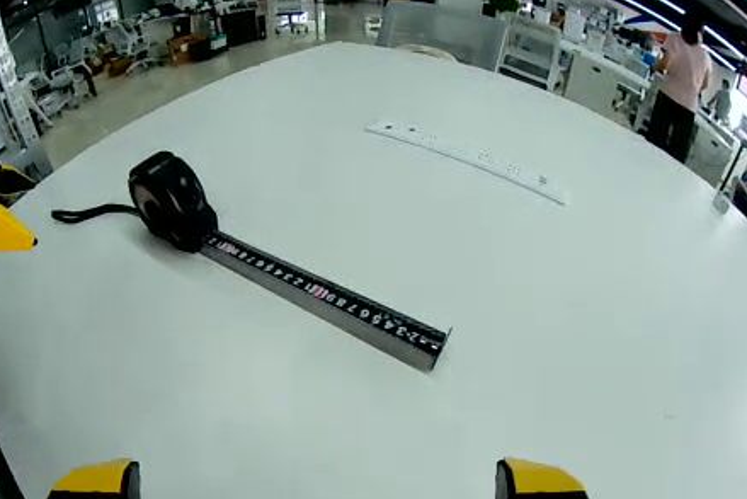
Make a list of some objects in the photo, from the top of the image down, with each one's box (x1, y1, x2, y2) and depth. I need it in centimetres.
- gray mesh chair: [376, 0, 507, 70], 82.3 cm
- brown cardboard box: [168, 34, 204, 65], 359.1 cm
- white power strip: [366, 121, 568, 206], 42.9 cm
- black tape measure: [51, 152, 448, 371], 28.2 cm

